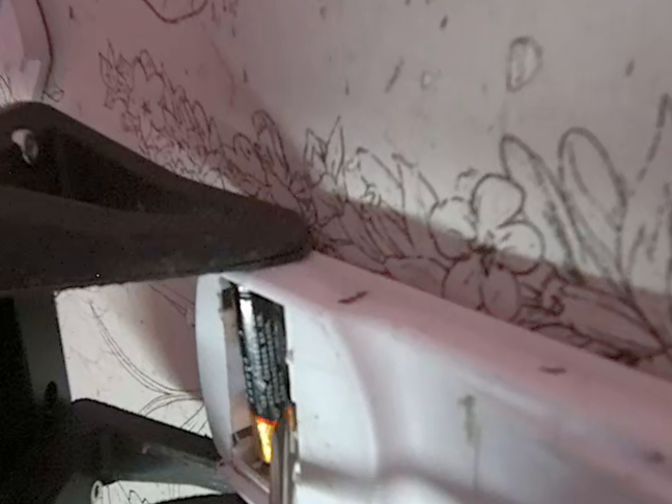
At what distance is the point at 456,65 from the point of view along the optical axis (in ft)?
0.357

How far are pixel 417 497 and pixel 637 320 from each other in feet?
0.136

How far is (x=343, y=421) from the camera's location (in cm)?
11.9

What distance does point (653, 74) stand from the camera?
0.088m

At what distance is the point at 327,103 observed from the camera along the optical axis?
0.132 m

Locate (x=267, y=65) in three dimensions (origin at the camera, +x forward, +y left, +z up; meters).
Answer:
(0.143, 0.014, 0.034)

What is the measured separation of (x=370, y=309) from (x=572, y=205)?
0.109 feet

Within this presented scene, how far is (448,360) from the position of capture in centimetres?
10.0

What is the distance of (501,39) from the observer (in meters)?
0.102

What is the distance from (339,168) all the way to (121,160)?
5.0cm

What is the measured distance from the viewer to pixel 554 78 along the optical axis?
3.84 inches

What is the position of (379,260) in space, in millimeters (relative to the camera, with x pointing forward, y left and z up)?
(131, -7, -2)

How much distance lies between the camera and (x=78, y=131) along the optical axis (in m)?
0.154

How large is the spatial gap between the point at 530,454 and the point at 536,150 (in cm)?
3.9

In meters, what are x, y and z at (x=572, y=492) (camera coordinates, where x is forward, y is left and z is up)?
(0.087, -0.029, -0.028)

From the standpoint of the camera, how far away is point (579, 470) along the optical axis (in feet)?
0.282

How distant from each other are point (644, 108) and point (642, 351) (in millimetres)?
29
